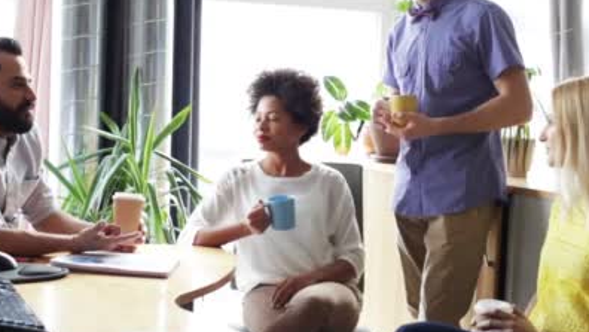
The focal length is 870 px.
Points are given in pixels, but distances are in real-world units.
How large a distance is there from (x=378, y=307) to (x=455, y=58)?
1345 mm

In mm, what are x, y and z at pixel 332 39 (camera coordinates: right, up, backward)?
(222, 743, -5150)

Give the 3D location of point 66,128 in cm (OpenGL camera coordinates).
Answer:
(-104, 17, -393)

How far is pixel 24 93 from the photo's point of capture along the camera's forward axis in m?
2.45

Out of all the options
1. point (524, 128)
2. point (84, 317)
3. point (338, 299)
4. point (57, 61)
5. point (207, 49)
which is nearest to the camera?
point (84, 317)

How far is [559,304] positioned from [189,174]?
103 inches

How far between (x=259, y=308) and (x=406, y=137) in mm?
685

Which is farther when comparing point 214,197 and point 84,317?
point 214,197

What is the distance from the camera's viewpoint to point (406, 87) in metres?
2.76

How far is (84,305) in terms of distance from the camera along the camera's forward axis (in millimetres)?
1695

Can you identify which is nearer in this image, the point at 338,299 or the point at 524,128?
the point at 338,299

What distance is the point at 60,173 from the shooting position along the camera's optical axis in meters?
3.61

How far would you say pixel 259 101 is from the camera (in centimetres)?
255

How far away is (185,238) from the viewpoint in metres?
2.52

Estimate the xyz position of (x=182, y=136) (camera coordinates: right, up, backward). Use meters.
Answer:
(-0.55, 0.15, -4.25)

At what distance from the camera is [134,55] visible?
4.01m

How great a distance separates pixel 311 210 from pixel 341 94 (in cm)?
193

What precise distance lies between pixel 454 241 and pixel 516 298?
0.51 metres

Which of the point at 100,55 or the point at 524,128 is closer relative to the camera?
the point at 524,128

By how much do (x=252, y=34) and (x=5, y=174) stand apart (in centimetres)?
262

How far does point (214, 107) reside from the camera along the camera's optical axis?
4.82 m

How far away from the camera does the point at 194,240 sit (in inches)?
97.4

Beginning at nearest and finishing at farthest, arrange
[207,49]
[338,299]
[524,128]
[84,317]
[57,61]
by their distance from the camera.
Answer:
1. [84,317]
2. [338,299]
3. [524,128]
4. [57,61]
5. [207,49]
